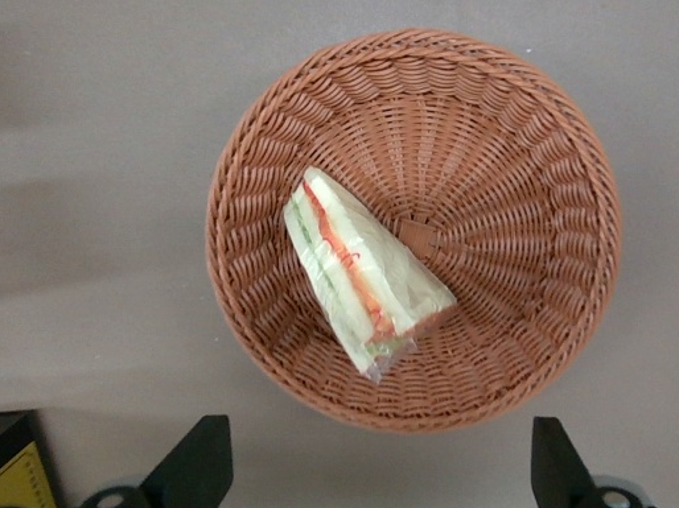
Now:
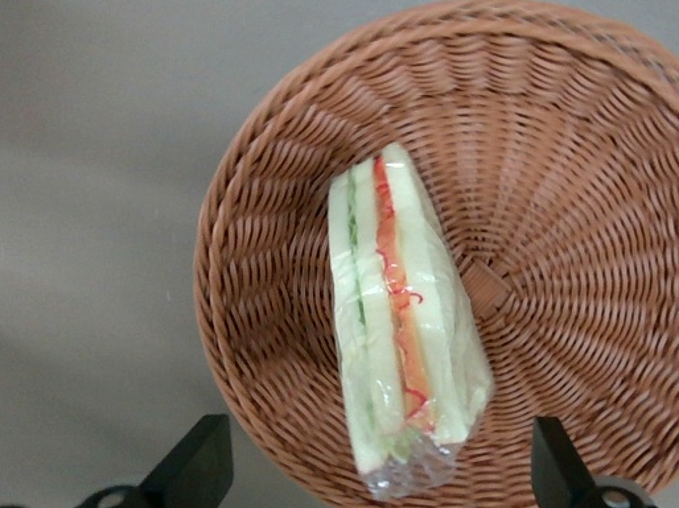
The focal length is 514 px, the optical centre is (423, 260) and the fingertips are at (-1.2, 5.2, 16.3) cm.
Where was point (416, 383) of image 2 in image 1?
[372, 305]
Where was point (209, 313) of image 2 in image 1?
[242, 330]
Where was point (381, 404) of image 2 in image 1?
[356, 326]
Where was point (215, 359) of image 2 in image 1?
[260, 359]
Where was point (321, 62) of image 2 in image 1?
[237, 139]
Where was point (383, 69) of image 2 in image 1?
[277, 124]
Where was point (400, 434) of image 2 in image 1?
[375, 338]
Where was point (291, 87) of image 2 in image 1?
[226, 163]
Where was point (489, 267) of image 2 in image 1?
[412, 220]
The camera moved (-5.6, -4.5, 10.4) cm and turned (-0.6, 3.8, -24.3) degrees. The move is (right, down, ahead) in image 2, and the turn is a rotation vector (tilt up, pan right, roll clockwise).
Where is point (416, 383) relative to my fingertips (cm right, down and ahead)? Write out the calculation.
Same point in image 1: (372, 305)
Lens distortion: small
Without the rotation = (372, 305) rotated by (0.6, -3.8, 24.3) degrees = (325, 268)
Disparity in y = 268 − 383 = -115 px
Pixels from centre = 268 − 260 = 8 px
Depth = (focal length × move down − pixels from centre × move ahead) / disparity = (514 × (-4.5) − 8 × 10.4) / (-115) = (-2313 − 83.2) / (-115) = -2396.2 / (-115) = 20.8 cm
Right of the camera = (x − centre x) × depth / focal length = (416 − 423) × 20.8 / 514 = -0.3 cm
Down from the camera = (y − centre y) × depth / focal length = (383 − 260) × 20.8 / 514 = 5.0 cm
Offset = (right, down, depth) − fingertips = (-0.3, 5.0, 20.8) − (-1.2, 5.2, 16.3) = (0.9, -0.2, 4.5) cm
Would closing now pinch that exact spot? no
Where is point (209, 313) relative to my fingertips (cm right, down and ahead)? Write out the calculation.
Same point in image 1: (242, 330)
Lens distortion: small
Without the rotation = (242, 330) rotated by (0.6, -3.8, 24.3) degrees = (192, 236)
Disparity in y = 236 − 313 = -77 px
Pixels from centre = 236 − 260 = -24 px
Depth = (focal length × move down − pixels from centre × move ahead) / disparity = (514 × (-4.5) − (-24) × 10.4) / (-77) = (-2313 − (-249.6)) / (-77) = -2063.4 / (-77) = 26.8 cm
Right of the camera = (x − centre x) × depth / focal length = (209 − 423) × 26.8 / 514 = -11.2 cm
Down from the camera = (y − centre y) × depth / focal length = (313 − 260) × 26.8 / 514 = 2.8 cm
Offset = (right, down, depth) − fingertips = (-11.2, 2.8, 26.8) − (-1.2, 5.2, 16.3) = (-10.0, -2.4, 10.5) cm
Would closing now pinch that exact spot? no
